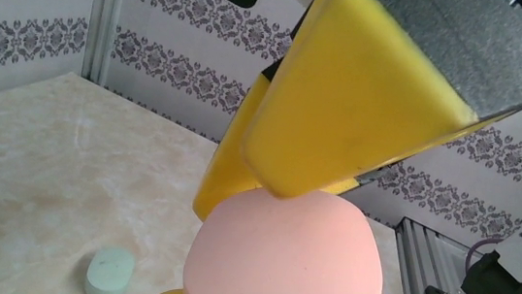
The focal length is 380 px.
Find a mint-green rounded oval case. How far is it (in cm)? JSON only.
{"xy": [109, 275], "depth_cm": 36.9}
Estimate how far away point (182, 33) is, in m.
0.748
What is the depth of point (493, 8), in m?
0.075
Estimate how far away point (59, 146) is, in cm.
54.3
